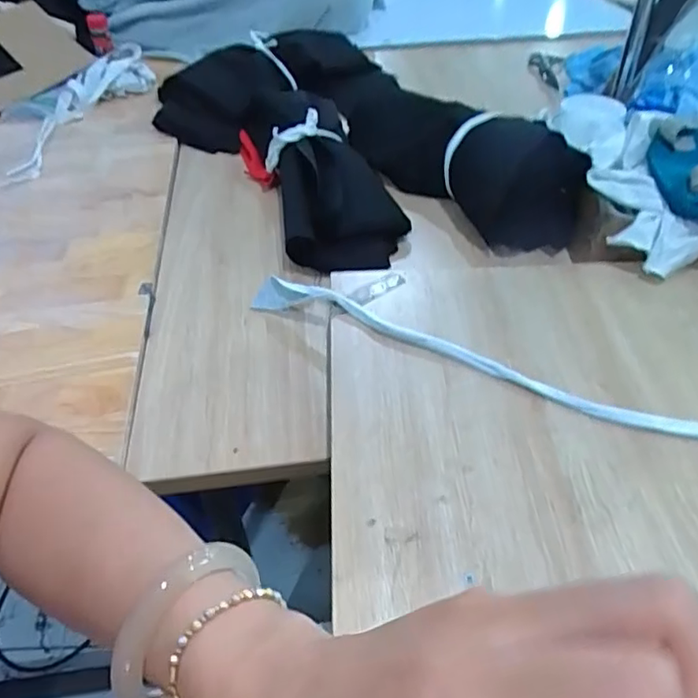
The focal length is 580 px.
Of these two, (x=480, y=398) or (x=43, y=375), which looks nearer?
(x=480, y=398)

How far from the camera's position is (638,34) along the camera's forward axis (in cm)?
83.2

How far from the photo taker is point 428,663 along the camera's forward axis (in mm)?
138

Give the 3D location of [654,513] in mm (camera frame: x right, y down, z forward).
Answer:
(235, 126, 448)

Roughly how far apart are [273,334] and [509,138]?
1.336 feet

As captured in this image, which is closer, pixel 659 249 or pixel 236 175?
pixel 659 249

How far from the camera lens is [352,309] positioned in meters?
0.63

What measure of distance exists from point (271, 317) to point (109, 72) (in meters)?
0.81

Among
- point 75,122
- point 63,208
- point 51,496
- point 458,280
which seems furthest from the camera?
point 75,122

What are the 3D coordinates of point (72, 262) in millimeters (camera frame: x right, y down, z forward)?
(-375, -117, 773)

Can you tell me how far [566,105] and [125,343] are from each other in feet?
2.33

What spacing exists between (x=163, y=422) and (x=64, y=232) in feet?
1.37

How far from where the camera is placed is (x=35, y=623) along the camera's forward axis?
3.794 ft

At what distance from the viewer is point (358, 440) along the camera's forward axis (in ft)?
1.68

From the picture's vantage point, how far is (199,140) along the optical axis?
3.382 ft

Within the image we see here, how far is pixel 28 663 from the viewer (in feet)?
3.67

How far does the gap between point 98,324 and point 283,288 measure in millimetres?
221

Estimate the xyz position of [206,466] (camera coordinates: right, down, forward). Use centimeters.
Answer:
(-13.2, 10.9, 53.6)

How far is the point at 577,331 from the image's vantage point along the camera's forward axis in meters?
0.61

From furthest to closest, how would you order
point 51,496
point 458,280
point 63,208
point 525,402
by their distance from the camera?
point 63,208
point 458,280
point 525,402
point 51,496

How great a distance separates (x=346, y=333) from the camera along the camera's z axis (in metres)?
0.61

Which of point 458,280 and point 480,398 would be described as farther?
point 458,280
